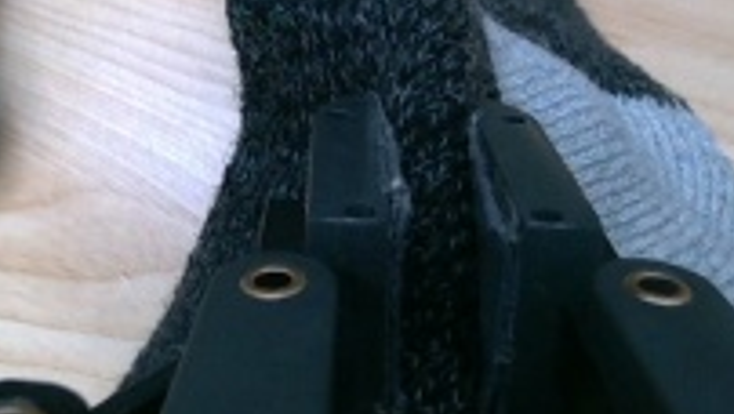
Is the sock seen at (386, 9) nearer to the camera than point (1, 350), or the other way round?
The sock seen at (386, 9)

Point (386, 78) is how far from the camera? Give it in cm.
Around 11.4 centimetres

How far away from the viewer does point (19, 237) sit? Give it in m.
Around 0.192 metres

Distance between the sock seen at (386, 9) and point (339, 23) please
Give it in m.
Around 0.008 metres

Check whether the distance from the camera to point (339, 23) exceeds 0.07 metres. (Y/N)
Y

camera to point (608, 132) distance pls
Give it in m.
Around 0.148 metres

